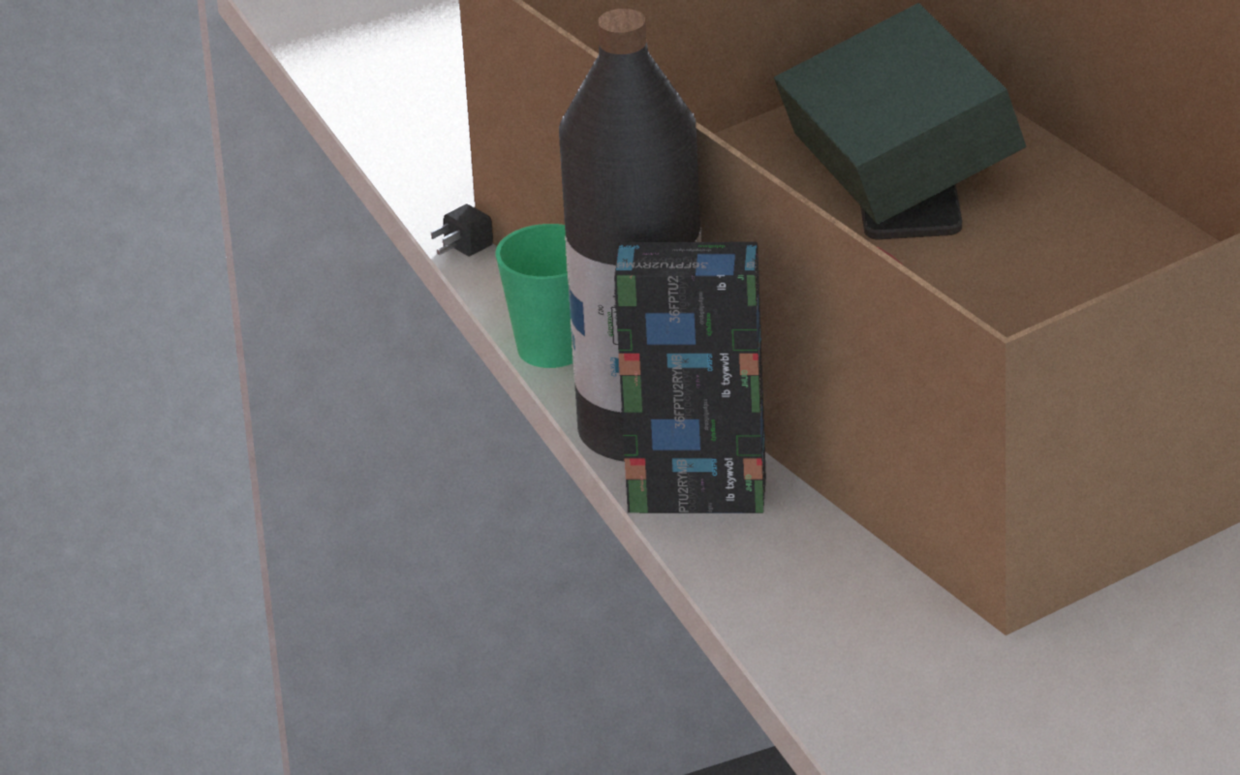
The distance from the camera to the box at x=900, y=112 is 3.33 meters.
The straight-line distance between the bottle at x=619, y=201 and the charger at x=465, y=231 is 0.33 meters.
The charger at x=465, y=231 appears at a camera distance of 3.32 meters.
